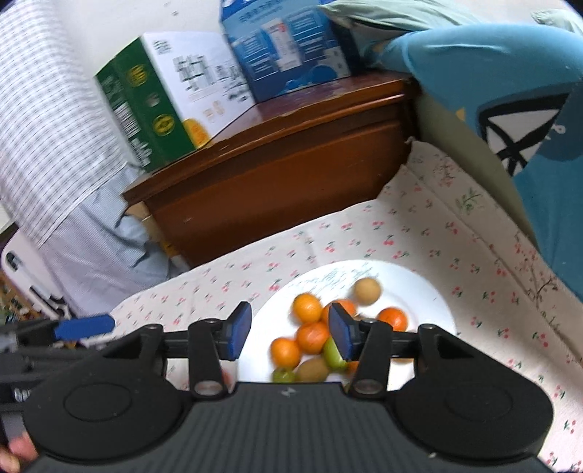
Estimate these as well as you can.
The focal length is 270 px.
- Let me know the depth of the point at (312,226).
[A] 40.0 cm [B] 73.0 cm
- [A] 40.0 cm
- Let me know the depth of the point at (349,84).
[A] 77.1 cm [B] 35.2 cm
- [B] 35.2 cm
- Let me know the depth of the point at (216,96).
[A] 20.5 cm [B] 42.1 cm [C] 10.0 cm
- [B] 42.1 cm
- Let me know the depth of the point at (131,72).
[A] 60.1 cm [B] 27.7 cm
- [B] 27.7 cm
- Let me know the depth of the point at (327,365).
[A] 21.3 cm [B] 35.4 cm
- [A] 21.3 cm
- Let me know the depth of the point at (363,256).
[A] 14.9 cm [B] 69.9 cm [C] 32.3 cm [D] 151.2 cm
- [C] 32.3 cm
